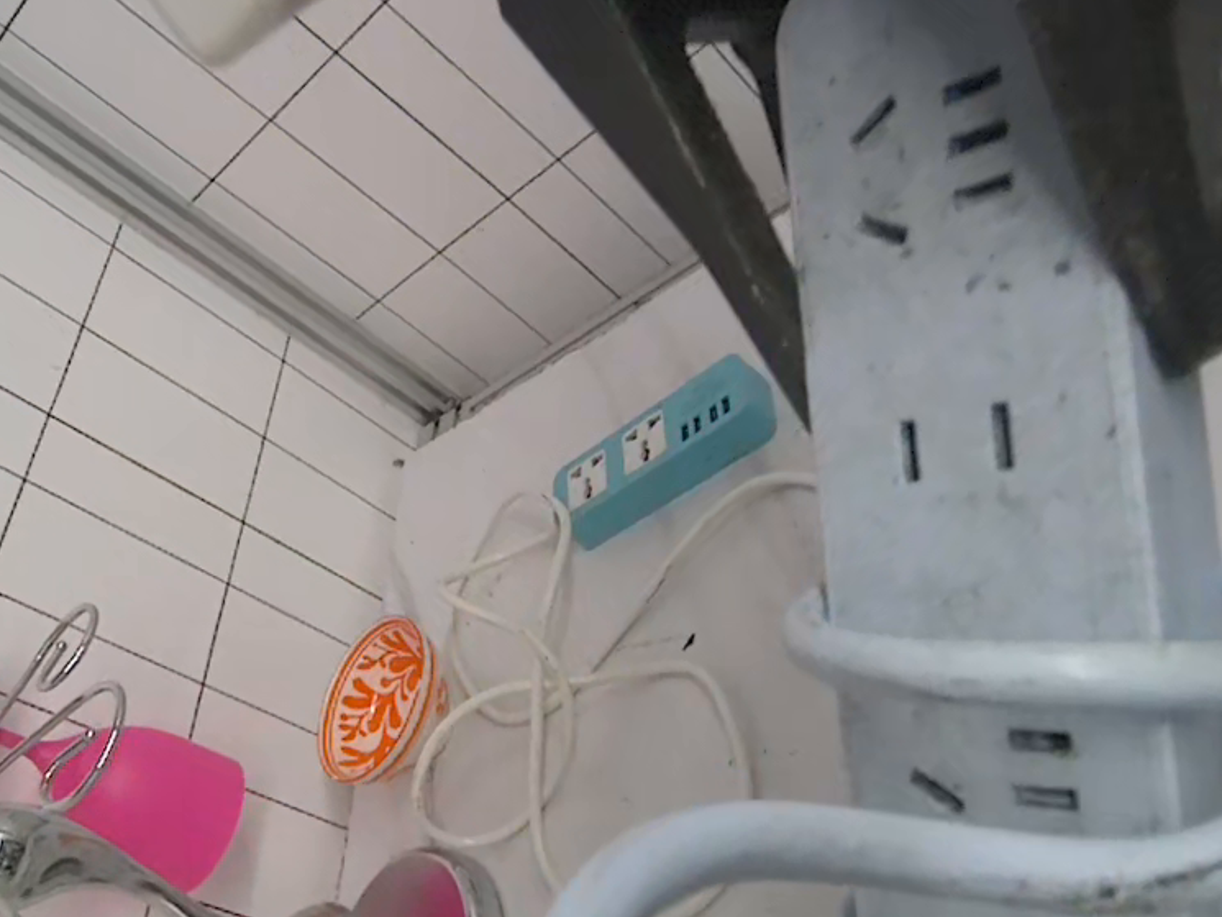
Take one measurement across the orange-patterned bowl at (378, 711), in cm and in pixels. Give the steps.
True size ≈ 11.0 cm
Opposite edges: (331, 776), (425, 635)
Apparent size = sqrt((425 - 331)^2 + (776 - 635)^2) = 169 px
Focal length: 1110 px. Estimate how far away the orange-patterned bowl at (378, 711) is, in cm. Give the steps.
Distance from the camera = focal length * true size / apparent size = 1110 * 11.0 / 169 = 72.2 cm
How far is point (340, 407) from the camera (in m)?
0.926
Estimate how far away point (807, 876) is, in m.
0.109
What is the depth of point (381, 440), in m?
0.949
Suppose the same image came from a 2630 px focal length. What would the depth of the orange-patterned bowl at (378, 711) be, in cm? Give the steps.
Distance from the camera = focal length * true size / apparent size = 2630 * 11.0 / 169 = 171.2 cm
